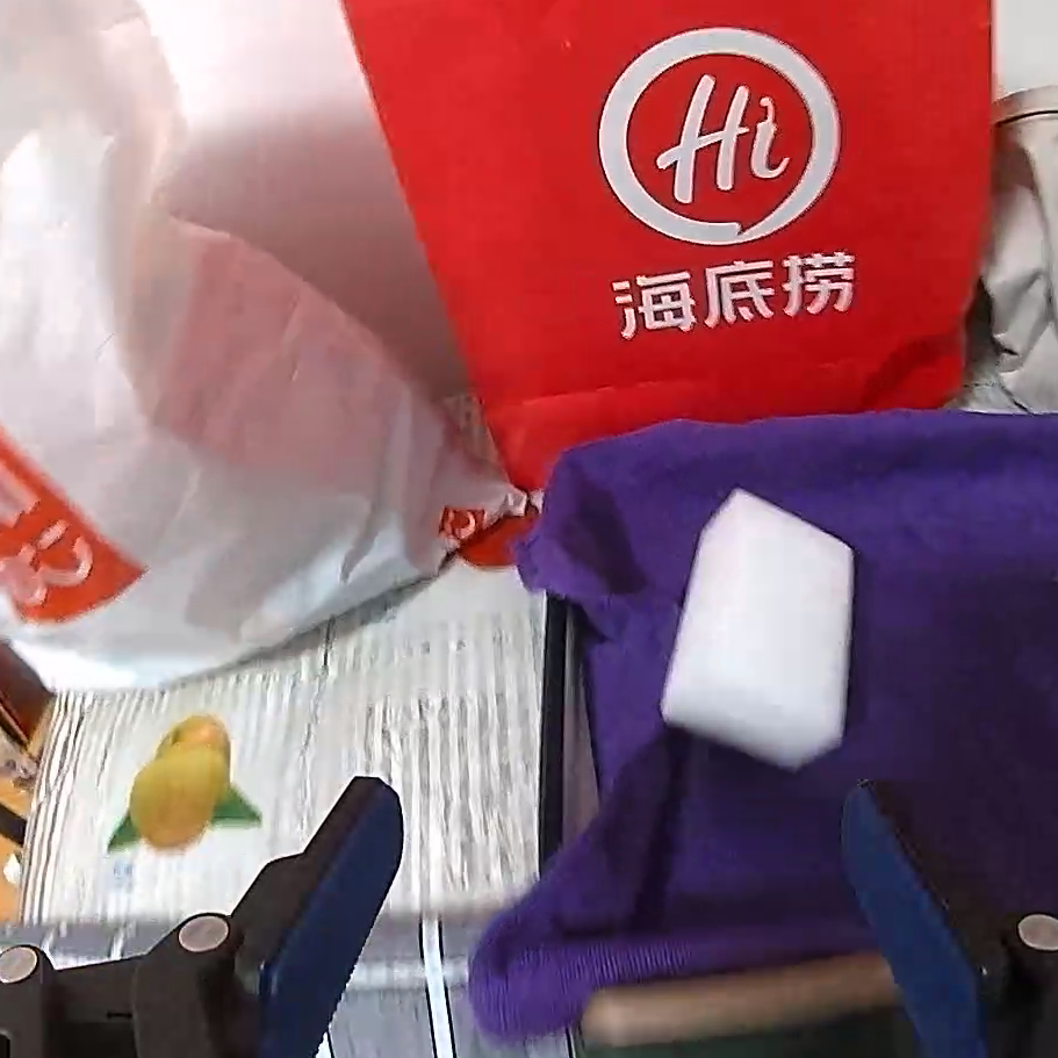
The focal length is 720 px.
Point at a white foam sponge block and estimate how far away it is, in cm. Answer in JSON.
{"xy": [760, 630], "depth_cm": 21.7}
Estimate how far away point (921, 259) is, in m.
0.25
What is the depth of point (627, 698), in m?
0.25
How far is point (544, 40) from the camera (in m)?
0.17
